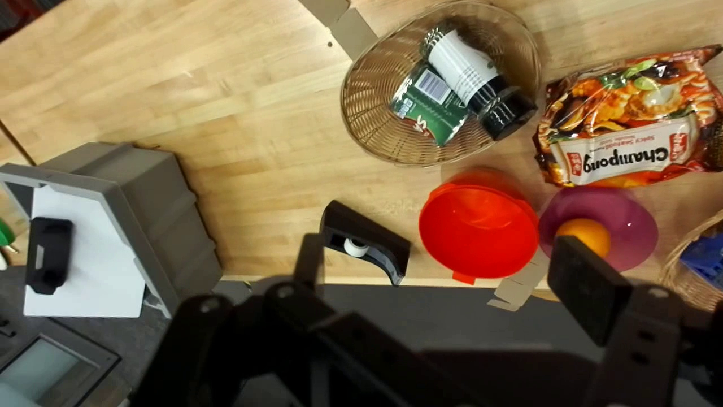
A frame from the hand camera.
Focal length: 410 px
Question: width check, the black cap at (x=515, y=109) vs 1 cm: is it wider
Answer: yes

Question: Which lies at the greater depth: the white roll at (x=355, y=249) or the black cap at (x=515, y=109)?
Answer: the white roll

